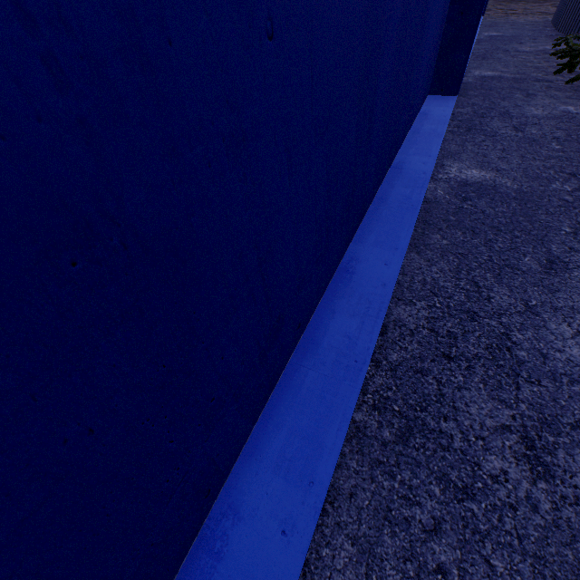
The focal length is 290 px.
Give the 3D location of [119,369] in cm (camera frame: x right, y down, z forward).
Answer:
(-41, 19, 70)

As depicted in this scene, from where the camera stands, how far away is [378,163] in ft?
9.57

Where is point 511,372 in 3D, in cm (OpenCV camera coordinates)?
(142, 53, 186)

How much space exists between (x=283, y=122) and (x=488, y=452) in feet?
6.33

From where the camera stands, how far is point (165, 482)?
1019 mm

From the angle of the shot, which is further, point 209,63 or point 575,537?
point 575,537

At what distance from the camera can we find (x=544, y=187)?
10.6 ft

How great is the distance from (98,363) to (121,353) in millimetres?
57

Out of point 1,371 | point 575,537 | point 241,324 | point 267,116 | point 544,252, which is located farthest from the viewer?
point 544,252

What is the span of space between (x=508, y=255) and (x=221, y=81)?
2793 mm

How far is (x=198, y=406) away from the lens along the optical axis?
1.08 meters

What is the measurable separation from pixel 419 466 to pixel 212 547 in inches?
43.7

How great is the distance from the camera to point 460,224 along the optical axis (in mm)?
2900

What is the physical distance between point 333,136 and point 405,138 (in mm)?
3364

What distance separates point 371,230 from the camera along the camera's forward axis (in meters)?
2.88

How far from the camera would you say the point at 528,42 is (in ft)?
25.9

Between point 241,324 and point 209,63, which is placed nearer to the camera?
point 209,63

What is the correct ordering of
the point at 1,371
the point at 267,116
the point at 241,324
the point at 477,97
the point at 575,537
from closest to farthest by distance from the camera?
the point at 1,371 < the point at 267,116 < the point at 241,324 < the point at 575,537 < the point at 477,97

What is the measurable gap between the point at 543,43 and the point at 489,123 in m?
6.14

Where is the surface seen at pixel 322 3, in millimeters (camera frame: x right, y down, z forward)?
(120, -1071, 1083)

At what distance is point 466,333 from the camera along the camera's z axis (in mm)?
2076

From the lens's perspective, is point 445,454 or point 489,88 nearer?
point 445,454

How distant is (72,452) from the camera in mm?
646
